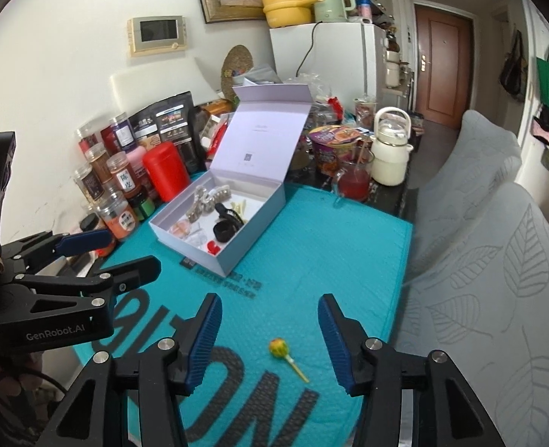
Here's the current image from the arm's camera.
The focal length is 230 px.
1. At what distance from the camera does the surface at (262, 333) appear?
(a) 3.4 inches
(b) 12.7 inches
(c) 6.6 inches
b
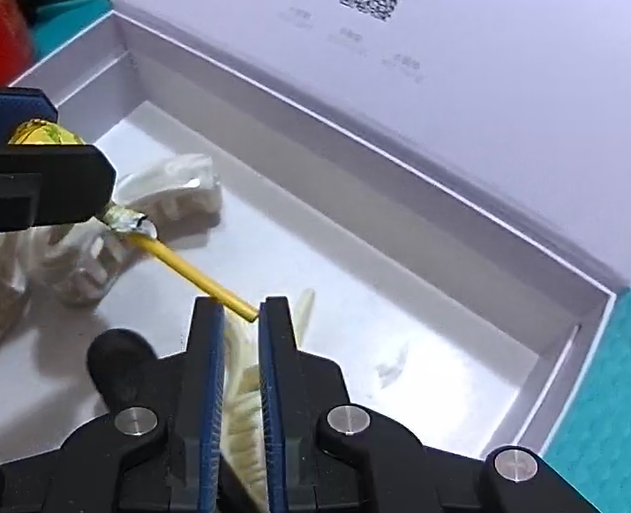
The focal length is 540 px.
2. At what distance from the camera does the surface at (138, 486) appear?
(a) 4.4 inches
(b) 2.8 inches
b
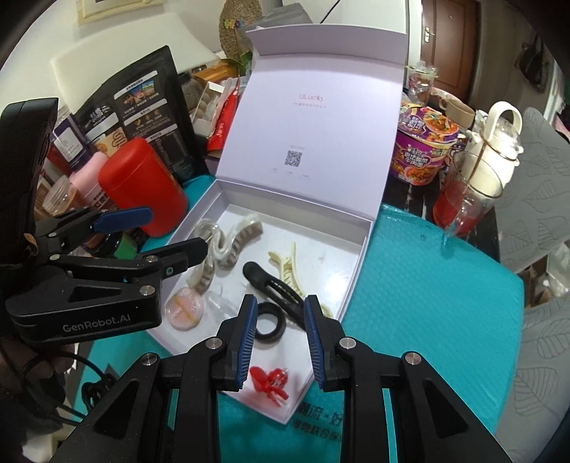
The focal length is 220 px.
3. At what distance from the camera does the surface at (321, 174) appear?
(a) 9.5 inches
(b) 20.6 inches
a
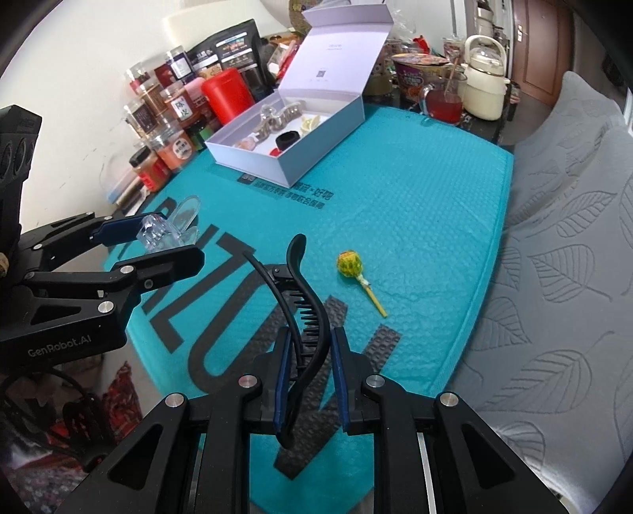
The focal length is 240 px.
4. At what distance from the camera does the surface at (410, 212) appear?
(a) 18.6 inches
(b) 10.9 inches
b
